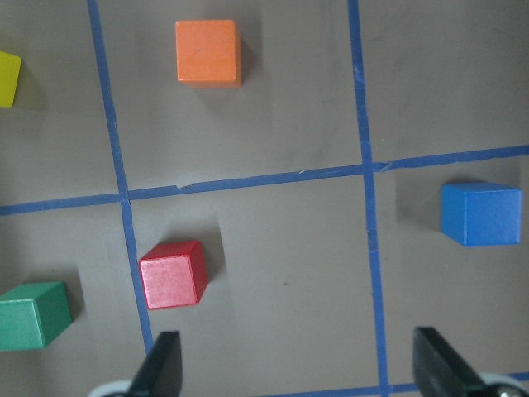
Suppose the yellow block seen at (x=10, y=62) was accidentally set down in the red block seen at (x=173, y=272)'s spot. To return it, should it go left or right in this view?
(A) right
(B) left
=> (B) left
Does the red block seen at (x=173, y=272) come before or after the image centre in a right-to-left scan?
(A) before
(B) after
=> (B) after
If the gripper moves left in the camera's view, relative to the green block seen at (x=34, y=309) is it heading away from it or toward it?
(A) toward it
(B) away from it
=> (A) toward it
Pushed sideways the long way to the frame's border, which border does the green block seen at (x=34, y=309) hit, right or left?
(A) left
(B) right
=> (B) right
If y coordinates were measured upward from the bottom edge of the photo, which of the red block seen at (x=173, y=272) or the blue block seen at (x=480, y=212) would have the larger y?
(A) the red block
(B) the blue block
=> (B) the blue block
Would a hand coming straight in from the left edge of the frame pass the blue block seen at (x=480, y=212)'s horizontal position before reaching the yellow block seen at (x=10, y=62)'s?
(A) no
(B) yes
=> (A) no
